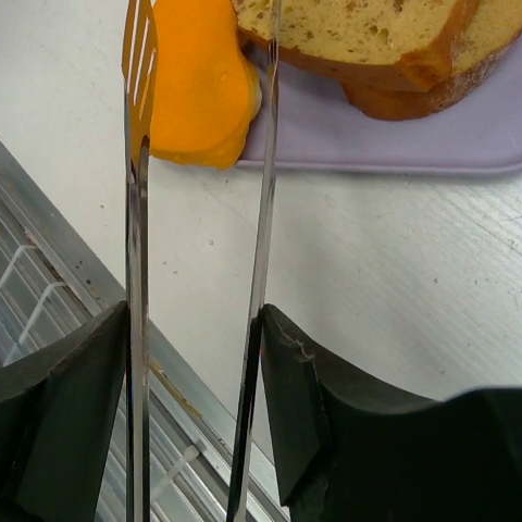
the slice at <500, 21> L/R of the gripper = right
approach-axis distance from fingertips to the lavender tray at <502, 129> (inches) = 3.4
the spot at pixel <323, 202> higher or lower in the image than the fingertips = higher
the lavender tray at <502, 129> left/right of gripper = right
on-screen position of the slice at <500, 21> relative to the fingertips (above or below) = above
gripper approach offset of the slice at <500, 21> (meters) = 0.103
